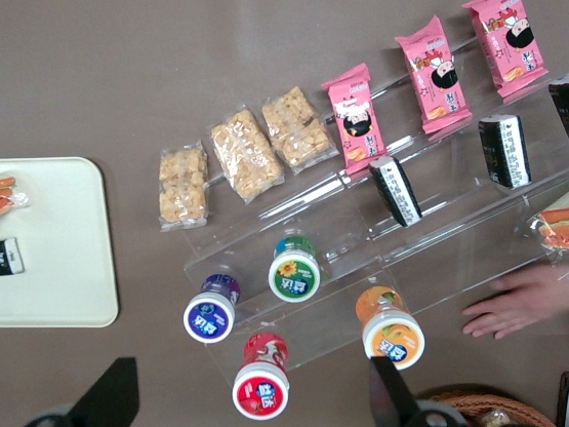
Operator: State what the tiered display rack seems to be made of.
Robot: Clear plastic
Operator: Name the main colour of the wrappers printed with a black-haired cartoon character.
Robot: Pink
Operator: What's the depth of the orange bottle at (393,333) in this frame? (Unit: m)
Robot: 0.362
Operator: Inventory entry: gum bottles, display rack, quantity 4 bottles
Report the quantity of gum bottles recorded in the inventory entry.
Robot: 4 bottles
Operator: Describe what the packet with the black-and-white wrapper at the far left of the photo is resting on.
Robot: The black-and-white packet is on the pale tray.
